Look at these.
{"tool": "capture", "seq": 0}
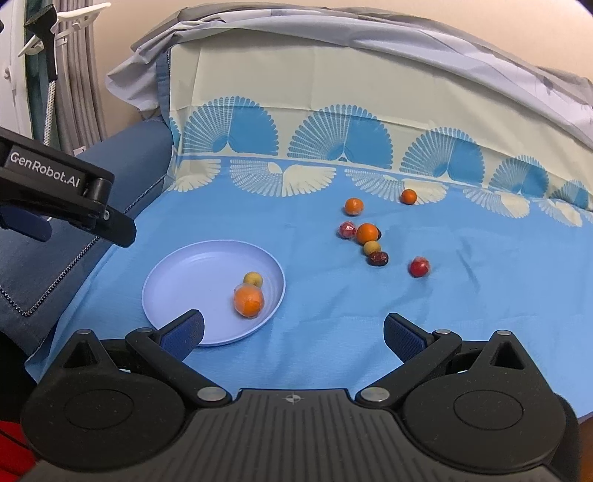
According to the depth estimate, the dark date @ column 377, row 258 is 418 mm from the camera.
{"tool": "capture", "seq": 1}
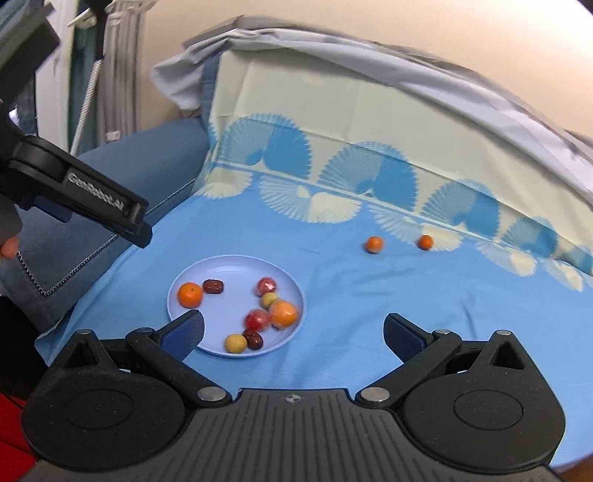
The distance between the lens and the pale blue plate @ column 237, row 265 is 455 mm.
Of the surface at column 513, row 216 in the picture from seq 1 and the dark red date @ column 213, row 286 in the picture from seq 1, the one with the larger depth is the surface at column 513, row 216 in the picture from seq 1.
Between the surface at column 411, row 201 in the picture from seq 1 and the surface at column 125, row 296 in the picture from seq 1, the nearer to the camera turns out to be the surface at column 125, row 296 in the picture from seq 1.
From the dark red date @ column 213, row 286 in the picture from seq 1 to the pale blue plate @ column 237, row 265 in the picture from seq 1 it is 67 mm.
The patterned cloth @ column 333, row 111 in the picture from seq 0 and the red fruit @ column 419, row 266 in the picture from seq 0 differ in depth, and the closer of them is the red fruit.
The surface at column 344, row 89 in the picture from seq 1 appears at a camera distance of 630 mm.
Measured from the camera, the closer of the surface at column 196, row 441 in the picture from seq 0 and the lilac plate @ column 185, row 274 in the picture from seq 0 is the surface at column 196, row 441 in the picture from seq 0.
